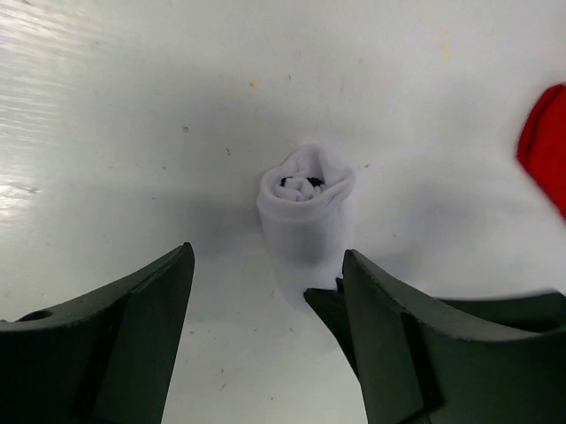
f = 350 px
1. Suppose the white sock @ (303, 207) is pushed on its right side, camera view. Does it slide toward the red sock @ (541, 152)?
no
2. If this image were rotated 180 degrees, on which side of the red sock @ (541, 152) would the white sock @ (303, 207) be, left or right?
right
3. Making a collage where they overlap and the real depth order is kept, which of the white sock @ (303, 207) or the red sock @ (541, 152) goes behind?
the red sock
